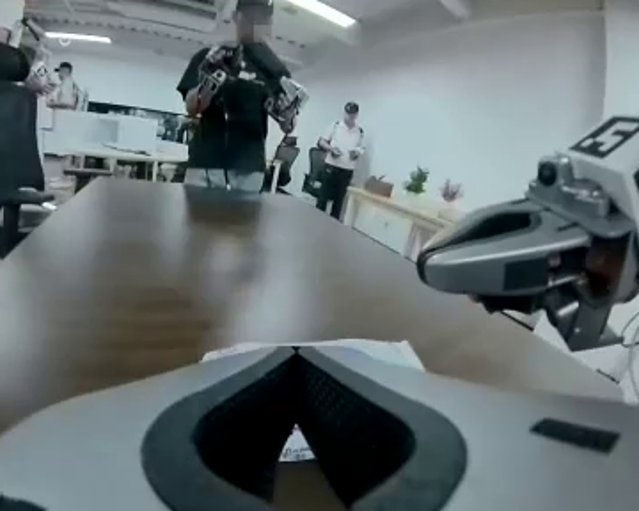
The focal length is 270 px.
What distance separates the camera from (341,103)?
3.660m

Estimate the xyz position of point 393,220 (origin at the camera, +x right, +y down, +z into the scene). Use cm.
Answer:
(88.9, -40.2, 316.4)

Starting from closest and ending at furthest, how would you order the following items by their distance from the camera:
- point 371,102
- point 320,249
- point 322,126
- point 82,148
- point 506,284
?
1. point 506,284
2. point 320,249
3. point 82,148
4. point 371,102
5. point 322,126

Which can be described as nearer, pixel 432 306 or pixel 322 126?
pixel 432 306

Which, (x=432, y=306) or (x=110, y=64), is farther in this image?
(x=110, y=64)

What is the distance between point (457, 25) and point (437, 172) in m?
1.589

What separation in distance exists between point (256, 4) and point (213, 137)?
57.3cm

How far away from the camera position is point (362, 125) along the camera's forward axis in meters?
3.379

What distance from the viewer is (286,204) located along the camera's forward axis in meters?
1.004

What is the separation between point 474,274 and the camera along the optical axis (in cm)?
15.3

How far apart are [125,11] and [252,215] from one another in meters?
4.343

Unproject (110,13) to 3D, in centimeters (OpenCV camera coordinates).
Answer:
(-317.8, -364.9, 232.7)

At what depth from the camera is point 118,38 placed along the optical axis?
3181 mm

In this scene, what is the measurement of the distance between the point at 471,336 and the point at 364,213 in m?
3.232

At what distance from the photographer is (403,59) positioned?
8.660ft

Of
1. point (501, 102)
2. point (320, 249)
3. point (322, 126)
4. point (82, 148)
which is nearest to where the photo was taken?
point (320, 249)

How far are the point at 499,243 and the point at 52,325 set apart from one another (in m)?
0.393

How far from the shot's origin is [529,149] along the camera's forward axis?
1.824 metres

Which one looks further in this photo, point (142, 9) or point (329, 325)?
point (142, 9)

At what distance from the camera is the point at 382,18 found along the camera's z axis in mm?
2695

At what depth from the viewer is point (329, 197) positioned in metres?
3.563

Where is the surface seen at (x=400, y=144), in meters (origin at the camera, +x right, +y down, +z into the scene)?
(0.977, -1.281, 2.931)

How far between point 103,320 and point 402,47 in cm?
372.1
